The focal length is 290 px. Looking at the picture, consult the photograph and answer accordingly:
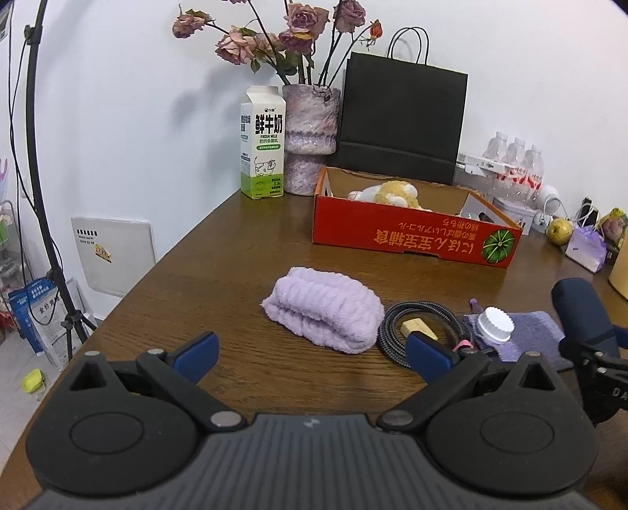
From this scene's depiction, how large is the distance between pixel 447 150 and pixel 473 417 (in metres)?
0.596

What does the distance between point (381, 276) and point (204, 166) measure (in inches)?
23.25

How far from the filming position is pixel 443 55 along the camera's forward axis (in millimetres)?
520

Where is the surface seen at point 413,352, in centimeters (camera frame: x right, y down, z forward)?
(4.7, 4.2, 12.6)

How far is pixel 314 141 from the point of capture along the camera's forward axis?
0.550m

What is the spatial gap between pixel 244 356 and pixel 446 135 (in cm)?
55.3

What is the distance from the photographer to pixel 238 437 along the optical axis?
52 mm

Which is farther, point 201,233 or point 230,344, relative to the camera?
point 201,233

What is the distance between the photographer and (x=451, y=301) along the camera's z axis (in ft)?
1.021

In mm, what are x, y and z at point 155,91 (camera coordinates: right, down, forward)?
(-431, -466, 618)

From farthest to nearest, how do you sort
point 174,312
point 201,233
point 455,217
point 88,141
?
point 88,141, point 201,233, point 455,217, point 174,312

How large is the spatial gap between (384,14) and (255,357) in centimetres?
74.3

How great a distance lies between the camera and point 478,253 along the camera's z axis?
390 millimetres

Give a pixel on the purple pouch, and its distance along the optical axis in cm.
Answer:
[538, 334], 24.9 cm

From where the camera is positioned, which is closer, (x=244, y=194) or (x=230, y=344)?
(x=230, y=344)

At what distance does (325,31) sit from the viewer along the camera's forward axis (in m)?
0.529

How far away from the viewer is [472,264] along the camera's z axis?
0.398 m

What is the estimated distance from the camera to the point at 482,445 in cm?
4.4
